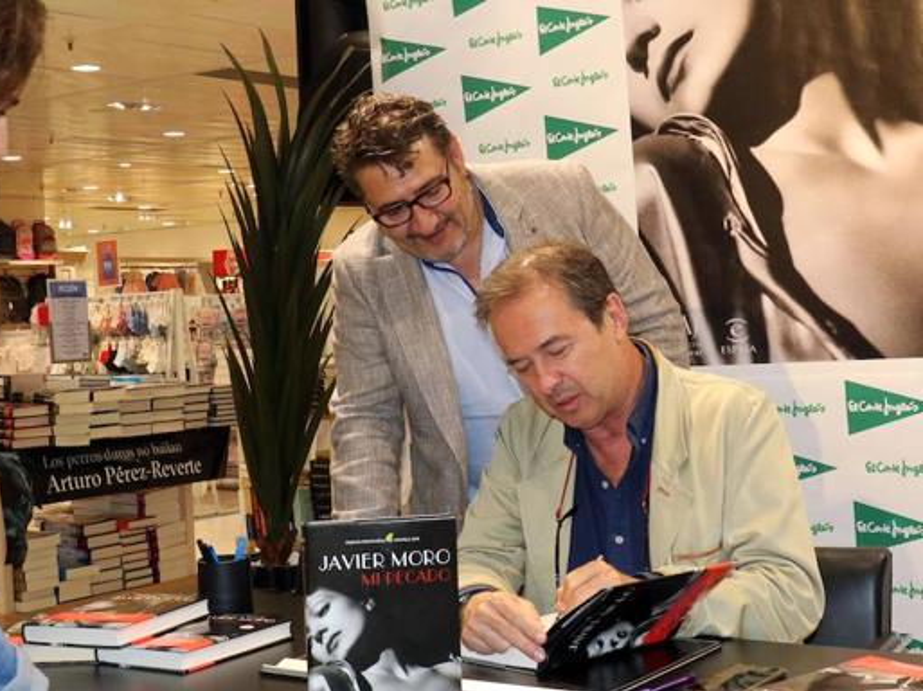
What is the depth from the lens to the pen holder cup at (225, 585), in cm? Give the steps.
Edge pixels: (225, 555), (225, 614)
True size across the line of sight ≈ 9.9 cm
Size in pixels = 614 - 555 = 59 px
Focal length ≈ 1380 px
Depth = focal length * true size / size in pixels = 1380 * 9.9 / 59 = 231.6 cm
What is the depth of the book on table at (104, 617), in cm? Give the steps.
Edge pixels: (28, 643), (204, 600)
True size across the line of sight ≈ 28.5 cm
Size in pixels = sqrt((204 - 28)^2 + (643 - 600)^2) = 181 px
Depth = focal length * true size / size in pixels = 1380 * 28.5 / 181 = 217.3 cm
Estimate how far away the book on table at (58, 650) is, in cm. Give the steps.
Edge pixels: (8, 632), (96, 662)
True size across the line of sight ≈ 14.2 cm
Size in pixels = sqrt((96 - 8)^2 + (662 - 632)^2) = 93 px
Depth = focal length * true size / size in pixels = 1380 * 14.2 / 93 = 210.7 cm
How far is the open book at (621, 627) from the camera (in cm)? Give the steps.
Edge pixels: (546, 634), (728, 575)
True size across the line of sight ≈ 25.7 cm
Size in pixels = sqrt((728 - 546)^2 + (634 - 575)^2) = 191 px
Depth = focal length * true size / size in pixels = 1380 * 25.7 / 191 = 185.7 cm
